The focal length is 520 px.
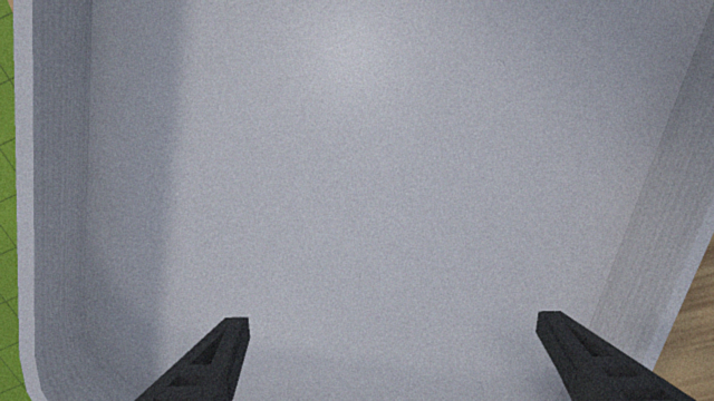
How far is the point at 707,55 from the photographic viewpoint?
0.695ft

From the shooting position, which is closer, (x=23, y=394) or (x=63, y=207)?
(x=63, y=207)

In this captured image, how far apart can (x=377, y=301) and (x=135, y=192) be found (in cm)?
12.4

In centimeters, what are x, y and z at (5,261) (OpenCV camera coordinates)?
(-16.6, 2.9, 24.6)

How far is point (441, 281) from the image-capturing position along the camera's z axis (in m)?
0.252

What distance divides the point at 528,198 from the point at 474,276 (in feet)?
0.149

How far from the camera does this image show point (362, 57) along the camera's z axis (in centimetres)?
21.7

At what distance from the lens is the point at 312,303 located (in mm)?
254

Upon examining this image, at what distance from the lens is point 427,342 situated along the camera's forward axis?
0.263 metres

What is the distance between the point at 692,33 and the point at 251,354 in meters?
0.248

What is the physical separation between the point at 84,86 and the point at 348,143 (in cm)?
11.1

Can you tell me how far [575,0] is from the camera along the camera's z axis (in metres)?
0.212

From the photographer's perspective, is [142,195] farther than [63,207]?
Yes

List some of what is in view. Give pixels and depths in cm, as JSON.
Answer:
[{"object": "tray", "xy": [355, 188], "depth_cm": 23.6}]

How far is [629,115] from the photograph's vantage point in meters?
0.228

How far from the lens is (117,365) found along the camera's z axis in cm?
26.2

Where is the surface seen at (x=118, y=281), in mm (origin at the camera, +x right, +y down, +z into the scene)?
(-113, 38, 247)
